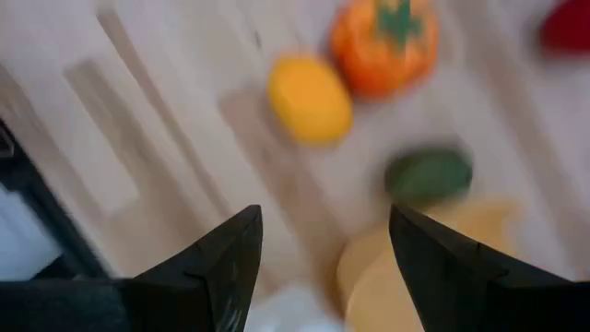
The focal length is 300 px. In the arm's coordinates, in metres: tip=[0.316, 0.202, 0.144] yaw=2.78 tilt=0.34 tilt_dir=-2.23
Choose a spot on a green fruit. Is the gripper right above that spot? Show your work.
Green fruit: at (429, 175)
Going straight down, the gripper lands at: (294, 182)
Error right in the picture ≈ 0.100 m
Error up in the picture ≈ 0.008 m
Picture right, in the arm's axes = (cos(yaw), sin(yaw)) = (cos(2.78), sin(2.78)) = (-0.935, 0.354)
Picture up, in the arm's axes = (-sin(yaw), cos(yaw)) = (-0.354, -0.935)
Move = error right * picture right + error up * picture up = 0.100 * (-0.935, 0.354) + 0.008 * (-0.354, -0.935) = (-0.096, 0.028) m
Goal = tip + move = (0.316, 0.202) + (-0.096, 0.028) = (0.220, 0.230) m
Length of the move = sqrt((-0.096)^2 + 0.028^2) = 0.100 m
Lined up (within 0.02 m)? 0.100 >= 0.02, so no
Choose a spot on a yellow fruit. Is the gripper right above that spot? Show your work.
Yellow fruit: at (310, 100)
Going straight down, the gripper lands at: (294, 182)
Error right in the picture ≈ 0.007 m
Error up in the picture ≈ 0.061 m
Picture right, in the arm's axes = (cos(yaw), sin(yaw)) = (cos(2.78), sin(2.78)) = (-0.935, 0.354)
Picture up, in the arm's axes = (-sin(yaw), cos(yaw)) = (-0.354, -0.935)
Move = error right * picture right + error up * picture up = 0.007 * (-0.935, 0.354) + 0.061 * (-0.354, -0.935) = (-0.028, -0.055) m
Goal = tip + move = (0.316, 0.202) + (-0.028, -0.055) = (0.288, 0.147) m
Length of the move = sqrt((-0.028)^2 + (-0.055)^2) = 0.062 m
Lined up (within 0.02 m)? 0.062 >= 0.02, so no
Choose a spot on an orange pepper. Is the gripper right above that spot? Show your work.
Orange pepper: at (384, 41)
Going straight down, the gripper lands at: (294, 182)
Error right in the picture ≈ 0.055 m
Error up in the picture ≈ 0.098 m
Picture right, in the arm's axes = (cos(yaw), sin(yaw)) = (cos(2.78), sin(2.78)) = (-0.935, 0.354)
Picture up, in the arm's axes = (-sin(yaw), cos(yaw)) = (-0.354, -0.935)
Move = error right * picture right + error up * picture up = 0.055 * (-0.935, 0.354) + 0.098 * (-0.354, -0.935) = (-0.086, -0.072) m
Goal = tip + move = (0.316, 0.202) + (-0.086, -0.072) = (0.230, 0.130) m
Length of the move = sqrt((-0.086)^2 + (-0.072)^2) = 0.112 m
Lined up (within 0.02 m)? 0.112 >= 0.02, so no
